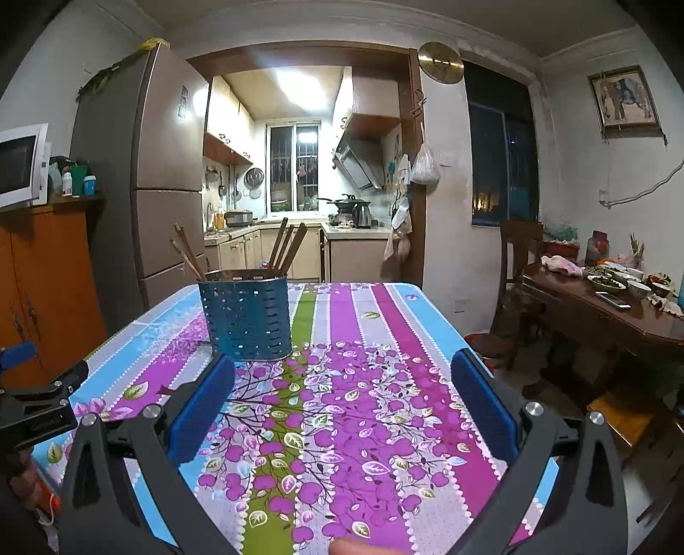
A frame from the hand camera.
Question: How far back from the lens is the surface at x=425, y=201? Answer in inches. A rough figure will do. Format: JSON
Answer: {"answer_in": 60}

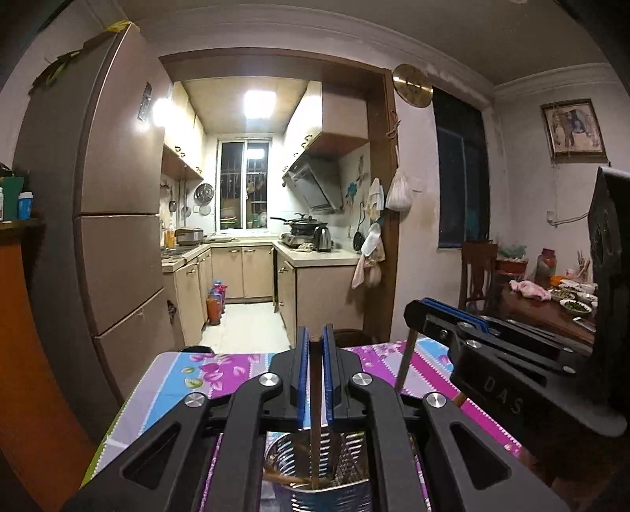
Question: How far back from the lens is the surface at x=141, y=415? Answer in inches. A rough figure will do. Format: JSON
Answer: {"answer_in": 12}

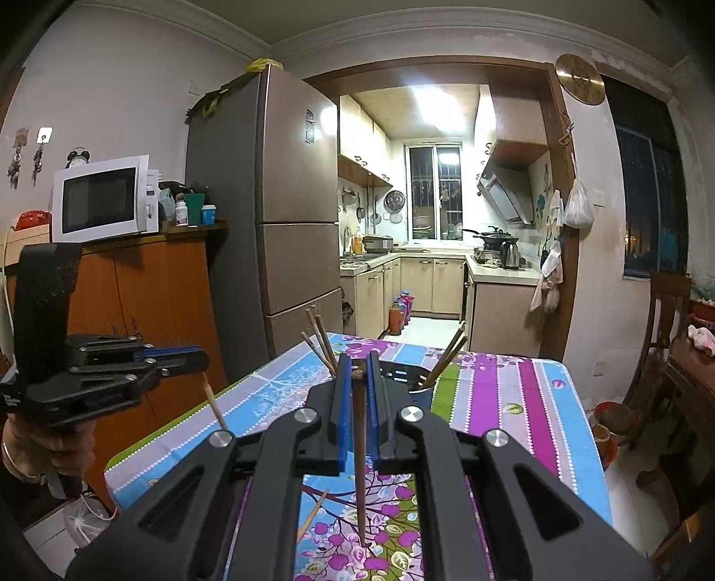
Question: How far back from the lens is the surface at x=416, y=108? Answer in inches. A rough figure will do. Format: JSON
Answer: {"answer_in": 90}

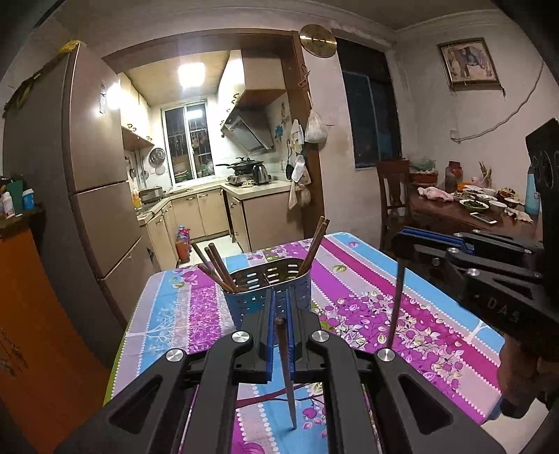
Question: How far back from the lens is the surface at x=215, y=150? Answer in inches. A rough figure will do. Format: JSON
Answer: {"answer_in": 130}

